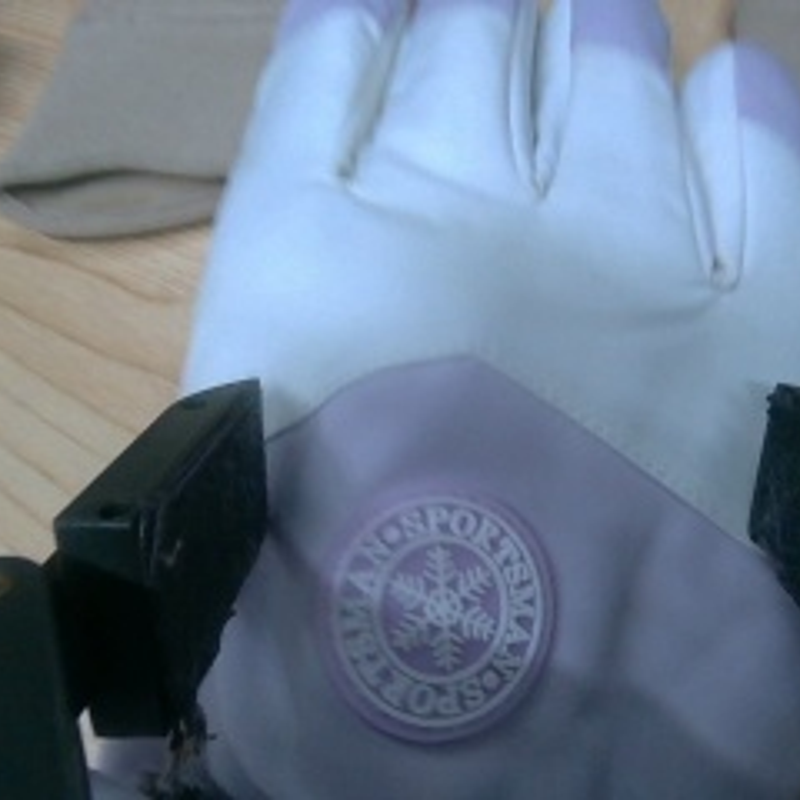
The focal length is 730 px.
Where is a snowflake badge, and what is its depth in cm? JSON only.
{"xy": [441, 591], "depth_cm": 7.9}
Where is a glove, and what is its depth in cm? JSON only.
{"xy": [515, 291], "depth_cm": 10.2}
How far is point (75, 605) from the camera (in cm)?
6.2
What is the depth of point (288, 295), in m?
0.099
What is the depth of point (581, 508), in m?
0.083
